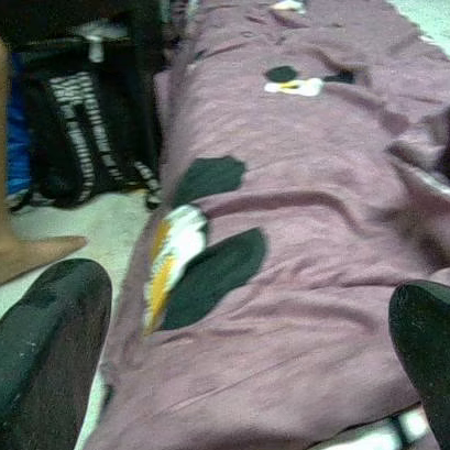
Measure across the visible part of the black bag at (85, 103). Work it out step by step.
Actual span ≈ 37.3 cm
Edge pixels: (78, 36), (96, 193)
Apparent span = √((96 − 78)² + (193 − 36)²) = 158 px
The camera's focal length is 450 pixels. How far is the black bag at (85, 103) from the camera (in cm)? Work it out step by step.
Distance from the camera = focal length × actual span / apparent span = 450 × 37.3 / 158 = 106.2 cm
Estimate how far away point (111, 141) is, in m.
1.13
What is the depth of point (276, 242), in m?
0.33
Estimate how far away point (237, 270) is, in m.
0.32
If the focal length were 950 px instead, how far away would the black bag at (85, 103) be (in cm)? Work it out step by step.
Distance from the camera = focal length × actual span / apparent span = 950 × 37.3 / 158 = 224.3 cm
